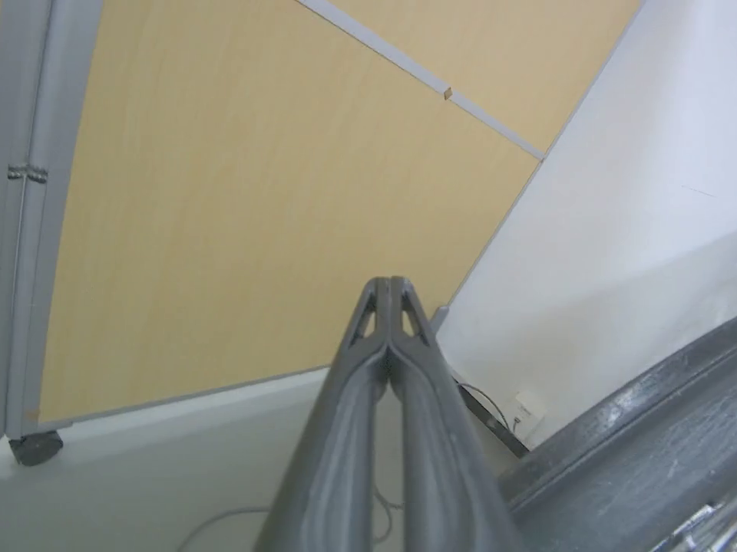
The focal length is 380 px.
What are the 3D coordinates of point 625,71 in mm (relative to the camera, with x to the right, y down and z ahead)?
(698, -559, 944)

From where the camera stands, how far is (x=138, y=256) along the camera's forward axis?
1.769ft

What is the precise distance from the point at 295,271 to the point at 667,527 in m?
0.658

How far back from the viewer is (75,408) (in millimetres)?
612

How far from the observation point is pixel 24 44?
352 mm

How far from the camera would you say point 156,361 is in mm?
659

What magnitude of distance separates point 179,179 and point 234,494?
1.942ft

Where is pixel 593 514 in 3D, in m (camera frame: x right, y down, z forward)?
(0.089, 0.096, 0.143)

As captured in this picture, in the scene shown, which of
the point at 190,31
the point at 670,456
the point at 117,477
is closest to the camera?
the point at 670,456

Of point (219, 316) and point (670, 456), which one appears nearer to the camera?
point (670, 456)

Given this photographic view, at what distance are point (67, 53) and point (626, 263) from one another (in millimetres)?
1182

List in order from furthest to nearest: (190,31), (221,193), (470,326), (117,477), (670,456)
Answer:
(470,326), (117,477), (221,193), (190,31), (670,456)

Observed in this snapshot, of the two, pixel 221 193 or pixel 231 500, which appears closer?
pixel 221 193

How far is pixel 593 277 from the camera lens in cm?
102.5

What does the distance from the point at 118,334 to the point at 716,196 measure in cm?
128.2

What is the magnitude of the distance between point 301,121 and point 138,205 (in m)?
0.248

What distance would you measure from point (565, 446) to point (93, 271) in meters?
0.582

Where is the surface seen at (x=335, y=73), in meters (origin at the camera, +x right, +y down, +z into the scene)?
(-0.048, -0.295, 0.543)

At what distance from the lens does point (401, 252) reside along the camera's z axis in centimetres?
90.4

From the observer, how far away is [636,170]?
0.947 metres

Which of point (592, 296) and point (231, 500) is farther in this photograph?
point (592, 296)

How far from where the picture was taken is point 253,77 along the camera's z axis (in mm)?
488

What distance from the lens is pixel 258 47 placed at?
1.536 feet
